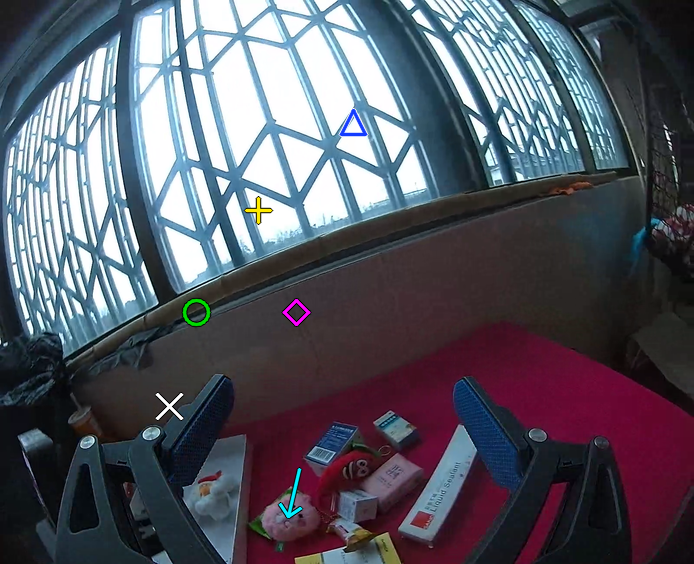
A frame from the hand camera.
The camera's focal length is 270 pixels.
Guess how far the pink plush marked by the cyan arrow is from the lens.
9.5 inches
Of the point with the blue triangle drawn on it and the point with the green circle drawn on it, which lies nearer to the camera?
The point with the green circle drawn on it
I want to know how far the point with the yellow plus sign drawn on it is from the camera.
26.1 inches
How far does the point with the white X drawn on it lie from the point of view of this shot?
19.2 inches
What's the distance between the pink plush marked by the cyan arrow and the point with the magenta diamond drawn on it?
13.9 inches
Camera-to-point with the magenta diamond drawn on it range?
19.7 inches
